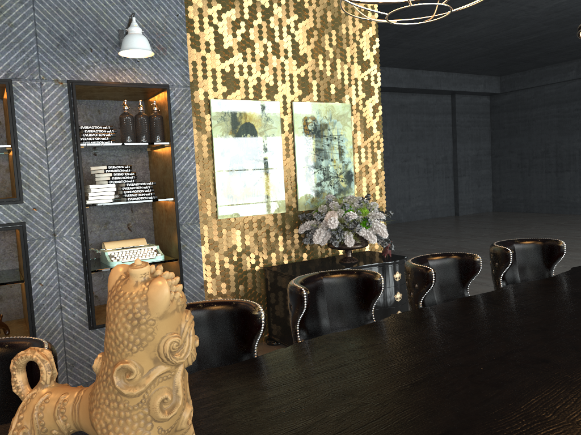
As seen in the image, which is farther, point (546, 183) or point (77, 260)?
point (546, 183)

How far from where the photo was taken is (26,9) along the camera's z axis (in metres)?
3.49

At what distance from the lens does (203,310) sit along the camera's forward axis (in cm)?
203

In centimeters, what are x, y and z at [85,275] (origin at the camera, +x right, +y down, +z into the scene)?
(-152, 47, 374)

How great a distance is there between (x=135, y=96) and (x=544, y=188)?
1417 cm

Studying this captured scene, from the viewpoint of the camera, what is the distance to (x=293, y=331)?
7.62 ft

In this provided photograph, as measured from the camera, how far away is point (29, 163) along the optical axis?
11.6 ft

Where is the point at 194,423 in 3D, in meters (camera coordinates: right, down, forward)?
(-0.27, 0.59, 1.39)

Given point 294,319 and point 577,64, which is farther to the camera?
point 577,64

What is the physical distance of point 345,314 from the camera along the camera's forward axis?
2510 millimetres

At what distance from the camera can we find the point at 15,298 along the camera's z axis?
4032 mm

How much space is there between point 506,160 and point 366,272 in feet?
50.2

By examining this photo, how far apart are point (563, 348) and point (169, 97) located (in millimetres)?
3271

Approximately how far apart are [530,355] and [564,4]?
30.2ft

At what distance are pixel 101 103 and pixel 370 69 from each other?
2.79 metres

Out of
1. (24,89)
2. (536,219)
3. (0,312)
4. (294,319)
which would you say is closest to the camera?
(294,319)

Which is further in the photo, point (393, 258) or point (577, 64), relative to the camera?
point (577, 64)

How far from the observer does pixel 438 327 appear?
2.11 metres

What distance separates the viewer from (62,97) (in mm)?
3623

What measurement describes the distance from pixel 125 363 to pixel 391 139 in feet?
46.7

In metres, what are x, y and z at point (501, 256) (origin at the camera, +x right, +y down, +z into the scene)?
(1.25, 0.26, 2.99)

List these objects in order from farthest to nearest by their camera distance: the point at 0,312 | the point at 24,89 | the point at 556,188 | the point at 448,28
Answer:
the point at 556,188
the point at 448,28
the point at 0,312
the point at 24,89

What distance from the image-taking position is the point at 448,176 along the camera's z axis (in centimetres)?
1590
